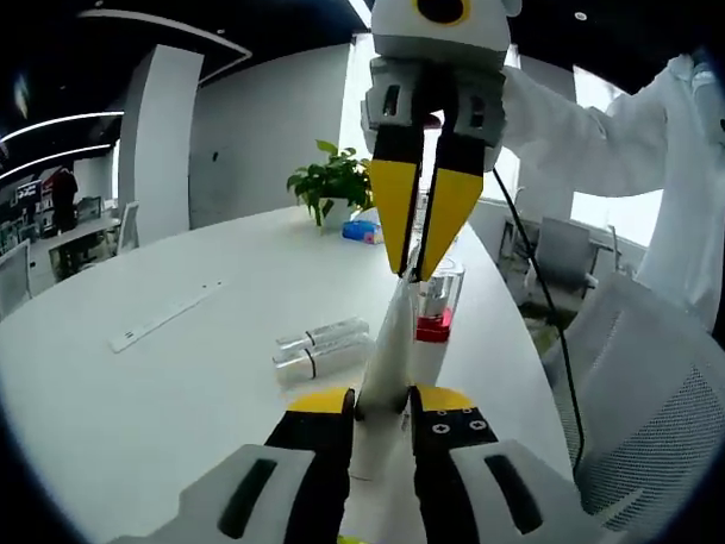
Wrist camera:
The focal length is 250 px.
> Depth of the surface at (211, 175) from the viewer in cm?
284
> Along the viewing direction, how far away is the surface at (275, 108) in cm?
238
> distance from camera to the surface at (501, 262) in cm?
211
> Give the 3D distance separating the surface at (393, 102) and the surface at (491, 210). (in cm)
240
